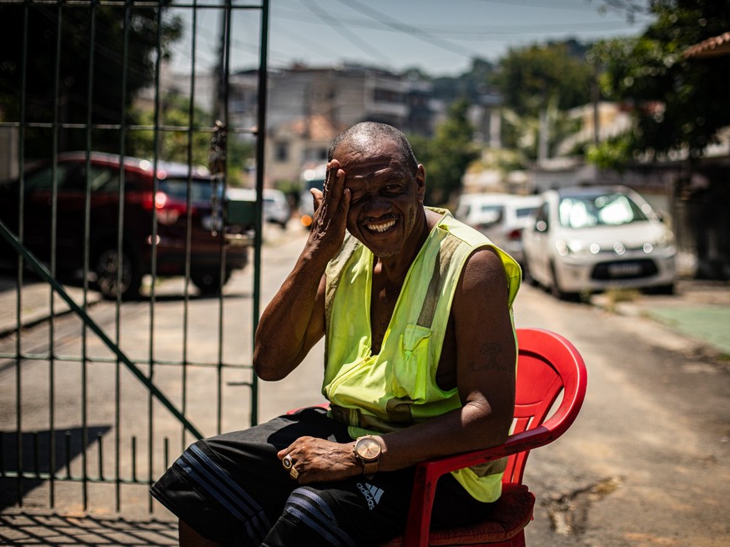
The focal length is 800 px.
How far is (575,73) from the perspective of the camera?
55.2 m

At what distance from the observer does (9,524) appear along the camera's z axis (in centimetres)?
357

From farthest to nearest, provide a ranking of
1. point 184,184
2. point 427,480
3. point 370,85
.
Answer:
point 370,85, point 184,184, point 427,480

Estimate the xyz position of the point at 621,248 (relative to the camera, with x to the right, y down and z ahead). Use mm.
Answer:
(3936, -377, 12278)

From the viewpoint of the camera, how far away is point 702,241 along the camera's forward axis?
1636 cm

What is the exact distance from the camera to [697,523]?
3.80 m

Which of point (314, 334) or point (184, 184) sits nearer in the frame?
point (314, 334)

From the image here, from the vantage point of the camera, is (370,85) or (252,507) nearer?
(252,507)

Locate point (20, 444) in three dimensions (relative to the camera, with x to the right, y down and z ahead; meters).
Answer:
(-1.56, 0.78, 3.65)

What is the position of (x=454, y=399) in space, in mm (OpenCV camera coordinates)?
(257, 364, 2312)

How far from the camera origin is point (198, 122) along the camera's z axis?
82.4ft

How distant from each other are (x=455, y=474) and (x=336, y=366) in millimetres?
486

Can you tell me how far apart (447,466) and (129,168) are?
8300 mm

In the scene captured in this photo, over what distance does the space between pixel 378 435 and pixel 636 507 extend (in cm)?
239

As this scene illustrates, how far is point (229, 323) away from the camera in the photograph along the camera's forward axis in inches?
370

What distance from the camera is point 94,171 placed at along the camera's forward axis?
10320 mm

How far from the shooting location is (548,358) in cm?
253

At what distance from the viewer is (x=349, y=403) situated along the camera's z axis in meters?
2.36

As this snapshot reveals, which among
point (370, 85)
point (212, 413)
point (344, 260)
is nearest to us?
point (344, 260)

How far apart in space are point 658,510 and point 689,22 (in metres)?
10.1

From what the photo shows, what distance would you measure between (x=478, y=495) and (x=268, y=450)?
0.61 meters

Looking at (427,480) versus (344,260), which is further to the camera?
(344,260)

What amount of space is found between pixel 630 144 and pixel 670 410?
10472mm
